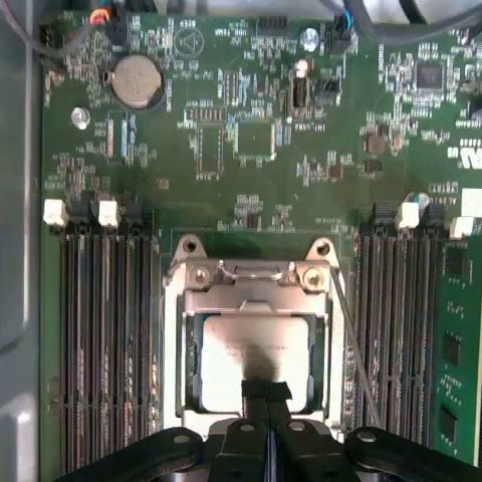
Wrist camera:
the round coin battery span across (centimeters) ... 2
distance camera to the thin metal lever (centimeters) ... 17
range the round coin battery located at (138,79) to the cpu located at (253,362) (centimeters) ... 13
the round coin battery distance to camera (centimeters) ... 16
